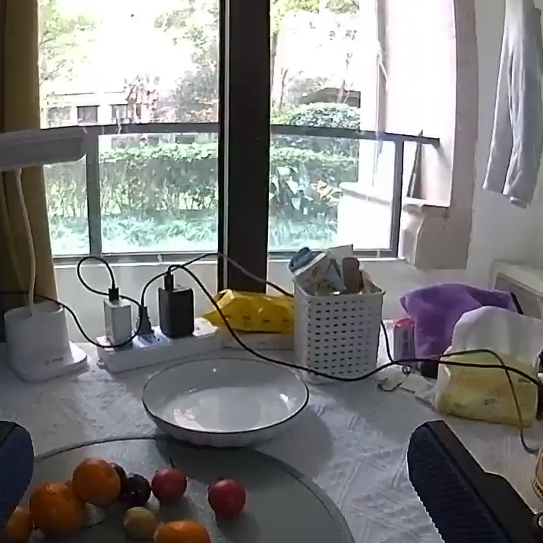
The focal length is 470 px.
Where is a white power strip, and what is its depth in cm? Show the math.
Location: (147, 348)
Edges: (99, 358), (217, 332)
Span in the image = √((217 − 99)² + (358 − 332)²) = 121 px
True span ≈ 17.0 cm
Distance from the camera = focal length × true span / span in the image = 470 × 17.0 / 121 = 66.0 cm
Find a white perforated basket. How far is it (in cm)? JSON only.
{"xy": [337, 331], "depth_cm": 54.4}
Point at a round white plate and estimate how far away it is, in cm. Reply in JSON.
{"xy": [215, 400], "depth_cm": 51.8}
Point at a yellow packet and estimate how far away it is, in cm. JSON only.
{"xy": [248, 310], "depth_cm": 66.2}
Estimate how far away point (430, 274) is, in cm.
221.5
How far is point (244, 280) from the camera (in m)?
0.741
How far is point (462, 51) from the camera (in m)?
1.845
